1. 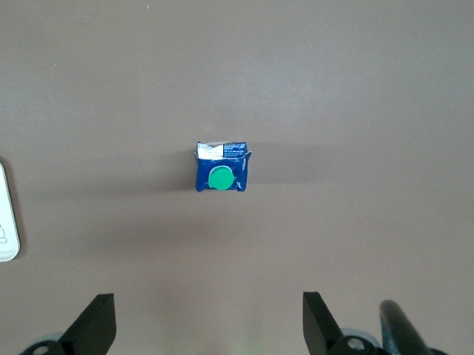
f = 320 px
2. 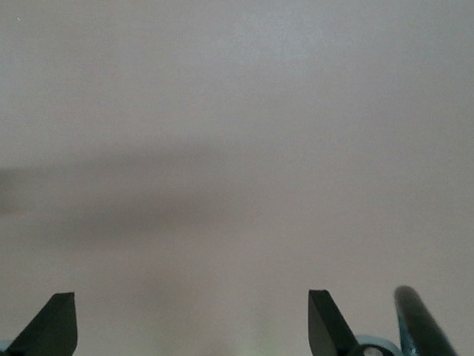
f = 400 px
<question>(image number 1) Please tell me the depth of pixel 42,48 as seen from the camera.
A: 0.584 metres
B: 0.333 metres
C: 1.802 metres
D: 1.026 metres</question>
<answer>A: 0.584 metres</answer>
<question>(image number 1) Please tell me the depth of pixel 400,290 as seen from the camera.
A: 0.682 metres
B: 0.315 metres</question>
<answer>A: 0.682 metres</answer>
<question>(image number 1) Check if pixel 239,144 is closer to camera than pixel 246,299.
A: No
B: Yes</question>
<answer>B: Yes</answer>
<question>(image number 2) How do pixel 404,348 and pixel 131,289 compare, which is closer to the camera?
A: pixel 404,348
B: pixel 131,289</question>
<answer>A: pixel 404,348</answer>
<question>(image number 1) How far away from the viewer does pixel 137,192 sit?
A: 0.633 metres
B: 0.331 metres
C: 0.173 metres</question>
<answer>A: 0.633 metres</answer>
